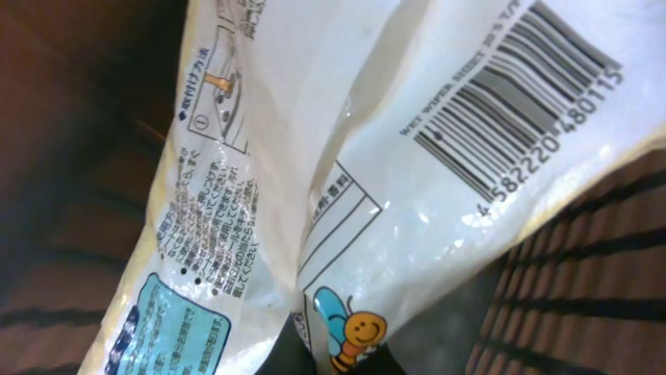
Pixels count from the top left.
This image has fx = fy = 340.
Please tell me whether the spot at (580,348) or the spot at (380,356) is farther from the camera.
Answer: The spot at (580,348)
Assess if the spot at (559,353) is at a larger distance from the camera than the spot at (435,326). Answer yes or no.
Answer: No
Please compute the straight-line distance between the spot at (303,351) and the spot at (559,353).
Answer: 0.183 meters
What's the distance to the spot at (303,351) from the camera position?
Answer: 0.064 meters
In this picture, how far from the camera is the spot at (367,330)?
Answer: 0.070 meters
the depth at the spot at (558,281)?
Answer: 0.207 meters
